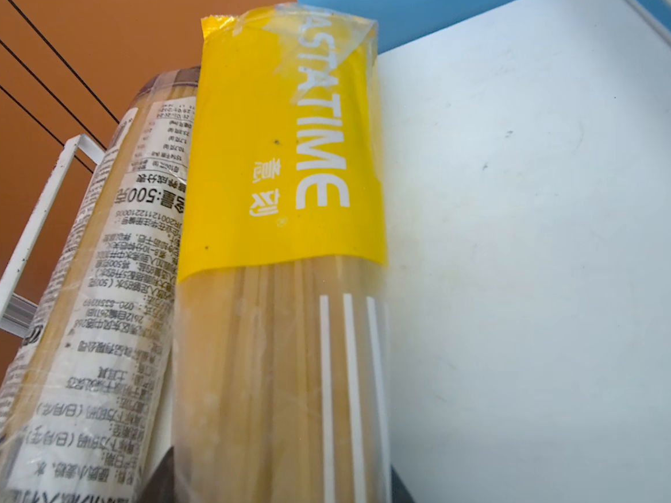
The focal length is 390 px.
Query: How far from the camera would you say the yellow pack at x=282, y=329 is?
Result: 0.083m
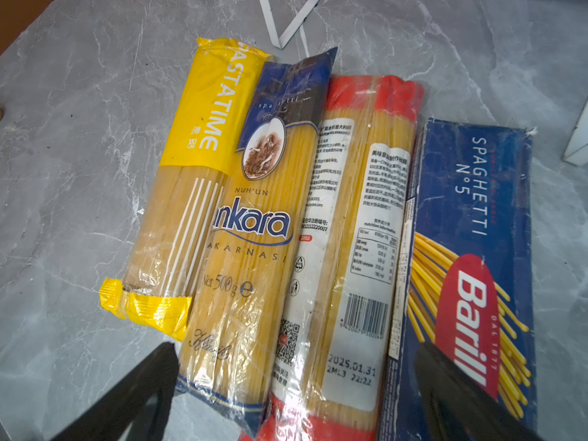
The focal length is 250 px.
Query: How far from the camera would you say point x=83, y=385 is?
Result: 0.214m
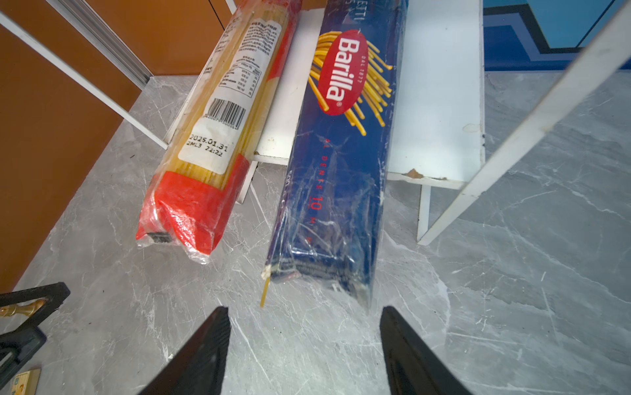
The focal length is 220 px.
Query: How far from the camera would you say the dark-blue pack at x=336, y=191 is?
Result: 0.119m
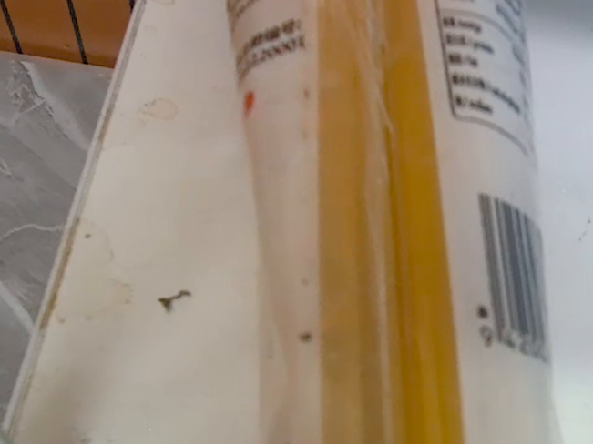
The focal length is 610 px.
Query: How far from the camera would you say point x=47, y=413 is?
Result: 0.130m
